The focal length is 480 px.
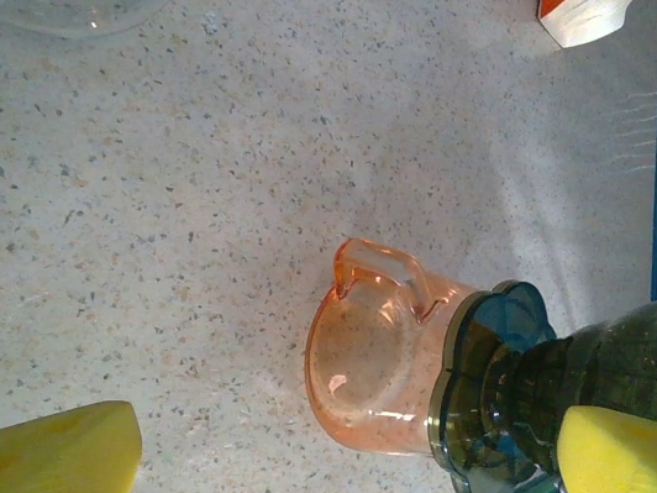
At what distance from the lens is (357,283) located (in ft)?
0.726

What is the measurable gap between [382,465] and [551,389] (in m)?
0.157

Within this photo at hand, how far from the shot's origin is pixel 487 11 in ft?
1.184

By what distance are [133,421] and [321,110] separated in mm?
198

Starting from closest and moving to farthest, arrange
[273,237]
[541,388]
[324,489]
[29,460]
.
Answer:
1. [29,460]
2. [541,388]
3. [273,237]
4. [324,489]

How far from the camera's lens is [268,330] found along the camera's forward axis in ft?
0.774

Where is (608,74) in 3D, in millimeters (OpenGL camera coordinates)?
(309, 189, -520)

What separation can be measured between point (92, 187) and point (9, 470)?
0.137 metres

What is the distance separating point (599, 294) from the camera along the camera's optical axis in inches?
20.03

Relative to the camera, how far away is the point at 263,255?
0.768ft

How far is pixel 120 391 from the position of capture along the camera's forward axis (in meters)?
0.191

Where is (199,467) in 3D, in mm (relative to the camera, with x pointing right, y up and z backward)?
(-57, -98, -212)

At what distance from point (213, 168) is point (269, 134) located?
3.6 centimetres

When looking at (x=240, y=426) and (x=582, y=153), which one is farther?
(x=582, y=153)

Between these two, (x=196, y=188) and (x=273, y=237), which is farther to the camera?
(x=273, y=237)

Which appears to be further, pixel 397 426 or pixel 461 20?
pixel 461 20

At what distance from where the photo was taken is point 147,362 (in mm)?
198

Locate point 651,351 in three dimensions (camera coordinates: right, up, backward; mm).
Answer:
(93, -30, -134)

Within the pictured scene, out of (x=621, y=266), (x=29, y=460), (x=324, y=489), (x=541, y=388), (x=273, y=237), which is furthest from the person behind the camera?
(x=621, y=266)

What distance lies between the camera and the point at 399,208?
0.978 feet

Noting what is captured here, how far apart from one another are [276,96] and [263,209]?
56 millimetres

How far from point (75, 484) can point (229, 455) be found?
0.159m

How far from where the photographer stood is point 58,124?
6.97 inches
